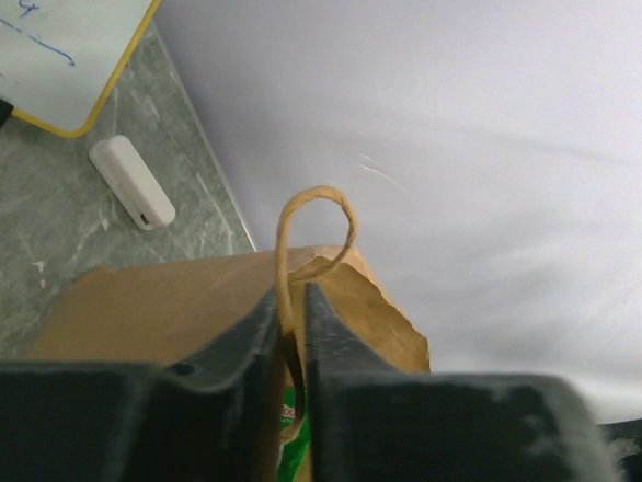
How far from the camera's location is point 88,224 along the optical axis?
0.419 meters

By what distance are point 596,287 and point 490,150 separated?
0.753 feet

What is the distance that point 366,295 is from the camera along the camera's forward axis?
1.064 ft

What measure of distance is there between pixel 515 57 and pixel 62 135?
1.476ft

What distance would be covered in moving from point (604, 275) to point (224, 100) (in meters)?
0.544

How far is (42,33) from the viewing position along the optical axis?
1.108ft

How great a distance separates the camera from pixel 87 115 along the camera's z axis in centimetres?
39.0

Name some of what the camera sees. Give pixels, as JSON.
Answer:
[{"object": "paper bag", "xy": [162, 302]}]

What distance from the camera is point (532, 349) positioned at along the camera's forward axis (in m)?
0.637

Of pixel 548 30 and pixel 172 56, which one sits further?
pixel 172 56

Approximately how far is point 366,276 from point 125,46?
1.005ft

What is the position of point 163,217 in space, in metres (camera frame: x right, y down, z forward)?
(-0.168, -0.025, 0.455)

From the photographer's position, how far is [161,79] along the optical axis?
0.526 meters

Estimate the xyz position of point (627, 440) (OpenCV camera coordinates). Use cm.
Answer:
(20.6, 13.5, 29.0)

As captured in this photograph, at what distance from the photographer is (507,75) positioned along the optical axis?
0.454 m

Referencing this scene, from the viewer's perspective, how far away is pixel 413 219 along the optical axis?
584 mm

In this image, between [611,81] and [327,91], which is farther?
[327,91]
